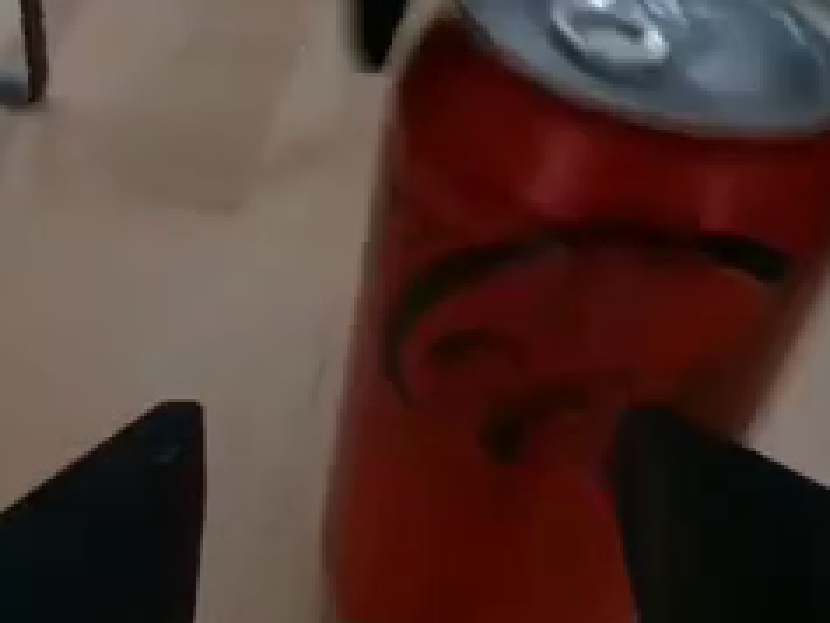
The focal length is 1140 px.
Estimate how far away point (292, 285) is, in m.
0.28
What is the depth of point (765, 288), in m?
0.14
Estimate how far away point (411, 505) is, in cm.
17.4
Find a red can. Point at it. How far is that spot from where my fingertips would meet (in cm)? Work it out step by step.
Where the fingertips would meet: pixel (421, 464), depth ≈ 11.0 cm
Red can: pixel (593, 292), depth ≈ 13.7 cm
Forward = object depth - fingertip depth = 13.7 - 11.0 = 2.7 cm
Right of the fingertips ≈ 2.3 cm
Down from the fingertips ≈ -1.6 cm
Distance = sqrt(forward^2 + right^2 + down^2) = sqrt(2.7^2 + 2.3^2 + (-1.6)^2) = 3.9 cm
